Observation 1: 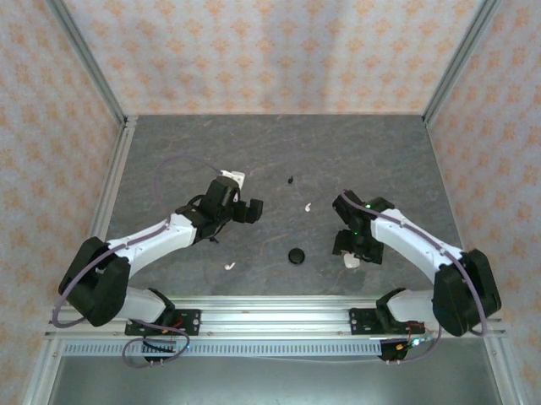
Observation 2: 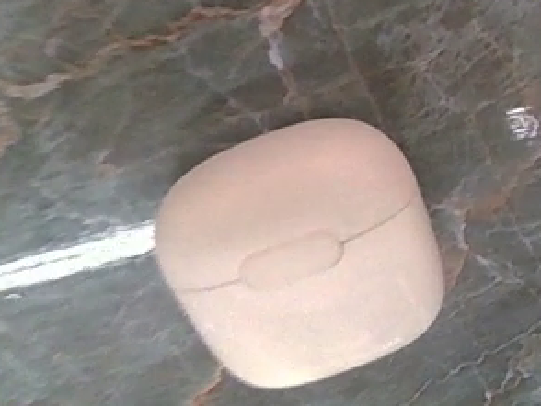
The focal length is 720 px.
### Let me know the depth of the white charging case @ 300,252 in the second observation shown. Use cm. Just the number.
11.4

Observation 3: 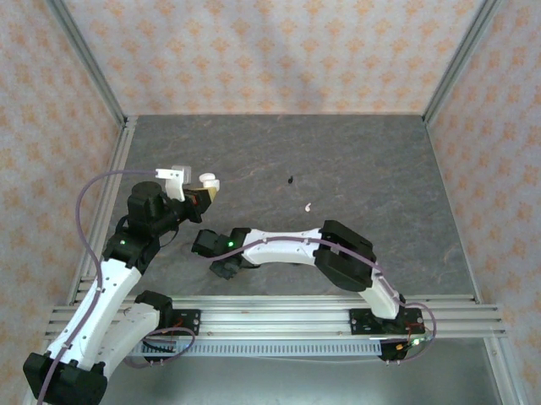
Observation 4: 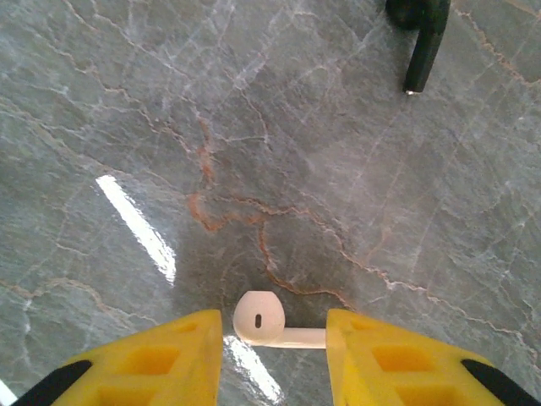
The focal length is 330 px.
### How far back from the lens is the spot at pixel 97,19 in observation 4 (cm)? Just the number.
9.4

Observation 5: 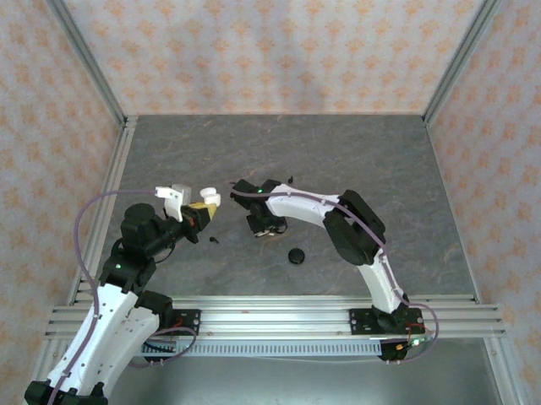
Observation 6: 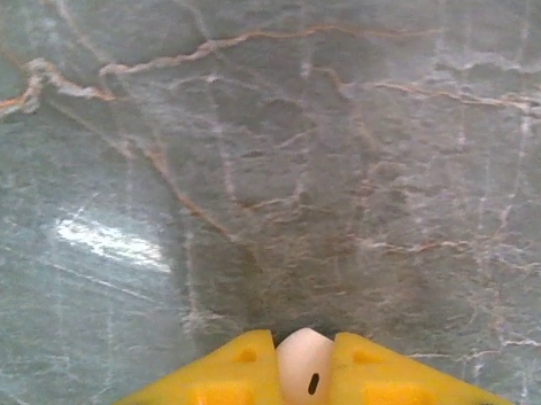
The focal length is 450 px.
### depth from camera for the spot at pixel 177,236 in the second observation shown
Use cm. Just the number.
11.7

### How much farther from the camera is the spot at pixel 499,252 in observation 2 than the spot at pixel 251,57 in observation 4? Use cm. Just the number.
4.1

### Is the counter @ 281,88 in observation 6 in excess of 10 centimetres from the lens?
No

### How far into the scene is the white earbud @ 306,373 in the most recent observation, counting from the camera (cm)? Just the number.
9.1

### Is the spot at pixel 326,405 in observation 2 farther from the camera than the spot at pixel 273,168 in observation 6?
Yes

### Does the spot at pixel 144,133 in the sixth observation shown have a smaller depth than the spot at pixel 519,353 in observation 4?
Yes

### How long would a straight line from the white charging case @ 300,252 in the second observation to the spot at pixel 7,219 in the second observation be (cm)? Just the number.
5.7

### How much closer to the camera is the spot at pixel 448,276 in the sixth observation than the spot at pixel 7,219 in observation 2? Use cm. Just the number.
4.5

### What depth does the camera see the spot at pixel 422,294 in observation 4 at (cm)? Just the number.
10.9

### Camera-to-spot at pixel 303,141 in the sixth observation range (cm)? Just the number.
8.2

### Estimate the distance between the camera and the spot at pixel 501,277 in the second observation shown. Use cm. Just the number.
14.1

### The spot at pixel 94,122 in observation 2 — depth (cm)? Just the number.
12.6

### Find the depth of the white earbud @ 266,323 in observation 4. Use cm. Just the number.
9.8

